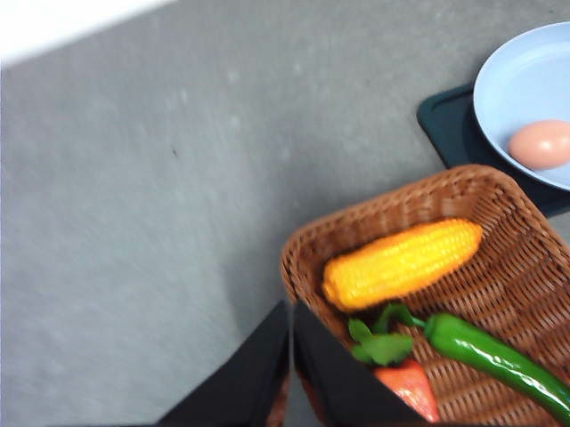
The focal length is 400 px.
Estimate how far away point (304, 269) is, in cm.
32.3
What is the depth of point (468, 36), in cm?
48.3
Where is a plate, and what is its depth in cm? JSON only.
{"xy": [521, 89], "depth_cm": 42.9}
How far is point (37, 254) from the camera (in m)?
0.440
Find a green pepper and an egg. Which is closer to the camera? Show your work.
Green pepper: pixel (460, 342), depth ≈ 29.3 cm
Egg: pixel (539, 146), depth ≈ 36.1 cm
Depths: 29.3 < 36.1
Closer: green pepper
